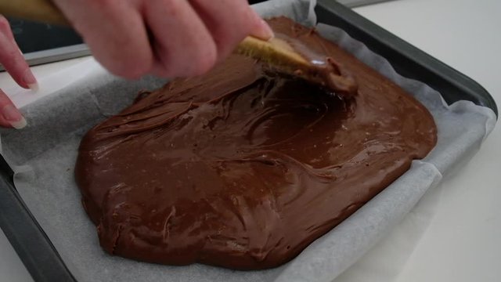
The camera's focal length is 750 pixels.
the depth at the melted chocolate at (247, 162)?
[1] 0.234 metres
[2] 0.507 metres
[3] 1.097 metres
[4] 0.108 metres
[2]
